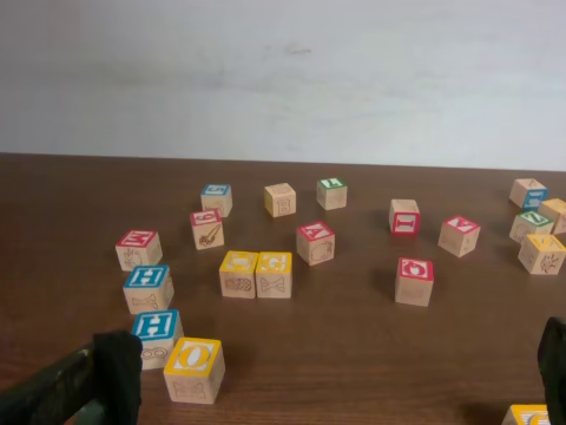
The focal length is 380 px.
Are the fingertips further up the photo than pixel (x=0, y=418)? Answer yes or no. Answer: yes
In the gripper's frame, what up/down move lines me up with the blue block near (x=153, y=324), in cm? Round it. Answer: 12cm down
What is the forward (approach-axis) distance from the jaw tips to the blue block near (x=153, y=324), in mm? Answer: ~139mm
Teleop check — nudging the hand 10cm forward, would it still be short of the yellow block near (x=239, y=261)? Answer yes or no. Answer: yes
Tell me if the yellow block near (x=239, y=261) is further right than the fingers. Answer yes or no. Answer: no
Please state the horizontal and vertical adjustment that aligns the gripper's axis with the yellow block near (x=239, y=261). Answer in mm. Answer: 80mm to the left / 118mm down
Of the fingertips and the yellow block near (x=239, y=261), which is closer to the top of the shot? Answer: the yellow block near (x=239, y=261)
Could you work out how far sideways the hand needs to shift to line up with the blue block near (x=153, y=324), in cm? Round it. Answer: 12cm to the left
